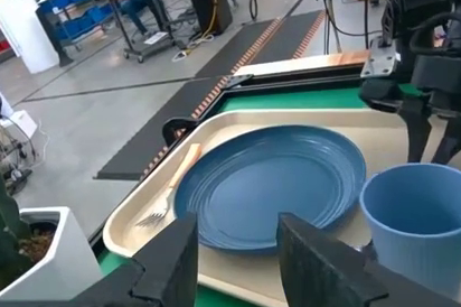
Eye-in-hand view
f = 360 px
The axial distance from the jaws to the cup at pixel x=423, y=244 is 0.127 meters.
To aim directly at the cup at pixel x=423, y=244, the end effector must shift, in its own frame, down.
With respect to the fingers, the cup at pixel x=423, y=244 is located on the right.
